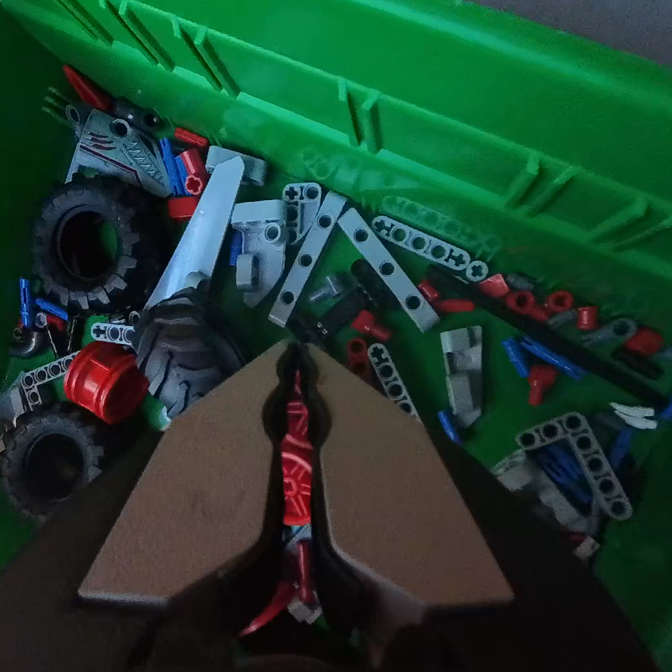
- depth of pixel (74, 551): 2.5 in.
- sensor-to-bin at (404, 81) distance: 4.1 in.
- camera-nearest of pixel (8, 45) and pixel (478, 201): Pixel (478, 201).
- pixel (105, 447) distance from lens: 7.0 in.
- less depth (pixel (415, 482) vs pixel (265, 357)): Pixel (415, 482).
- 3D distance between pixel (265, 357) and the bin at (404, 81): 2.7 in.
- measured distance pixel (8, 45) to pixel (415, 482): 7.8 in.
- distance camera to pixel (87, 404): 6.9 in.
